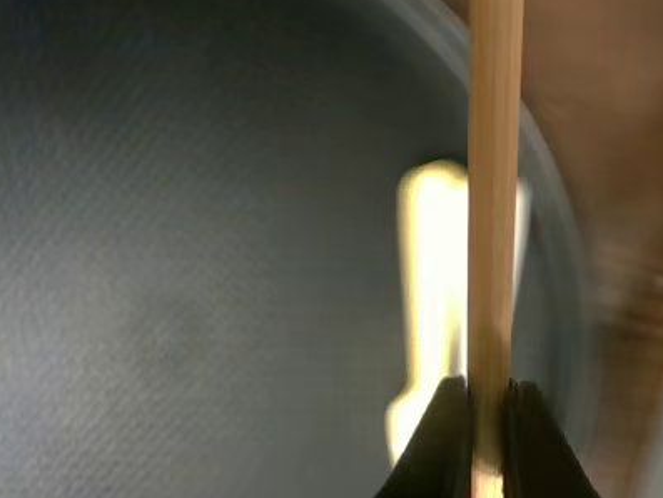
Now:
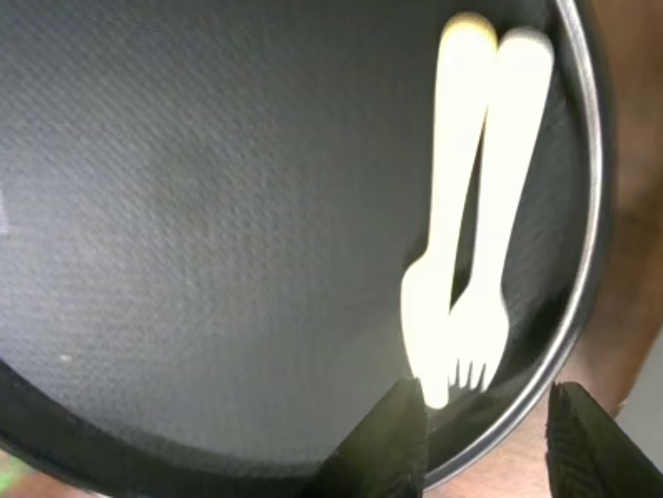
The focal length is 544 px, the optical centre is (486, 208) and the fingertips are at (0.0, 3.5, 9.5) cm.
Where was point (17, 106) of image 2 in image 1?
out of view
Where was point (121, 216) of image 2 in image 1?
[101, 375]
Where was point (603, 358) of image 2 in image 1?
[604, 470]
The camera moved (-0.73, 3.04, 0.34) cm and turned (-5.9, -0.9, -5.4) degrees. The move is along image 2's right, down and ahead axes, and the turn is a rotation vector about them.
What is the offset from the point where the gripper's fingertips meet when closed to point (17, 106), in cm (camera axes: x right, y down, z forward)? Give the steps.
In image 1: out of view, so can't triangulate
Depth by eye ≈ 23.9 cm
Right of the camera ≈ -20.9 cm
Down from the camera ≈ -4.6 cm
Offset = (right, down, depth) - fingertips = (-20.9, -4.6, 23.9) - (0.0, 3.5, 9.5) = (-20.9, -8.1, 14.4) cm
Between the fingers? no
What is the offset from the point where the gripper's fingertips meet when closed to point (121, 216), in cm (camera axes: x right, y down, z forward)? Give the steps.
In image 1: (101, 375)
Lens distortion: small
With the camera's turn undone = (101, 375) rotated by (5.9, 0.9, 5.4) degrees = (111, 279)
Disparity in y = 279 - 216 = 63 px
Pixels from centre = 279 - 208 = 71 px
Depth = (focal length × move down - pixels from centre × move ahead) / disparity = (544 × 3.04 - 71 × 0.34) / 63 = (1653.76 - 24.14) / 63 = 1629.62 / 63 = 25.9 cm
Right of the camera ≈ -17.6 cm
Down from the camera ≈ 0.4 cm
Offset = (right, down, depth) - fingertips = (-17.6, 0.4, 25.9) - (0.0, 3.5, 9.5) = (-17.6, -3.1, 16.4) cm
Between the fingers? no
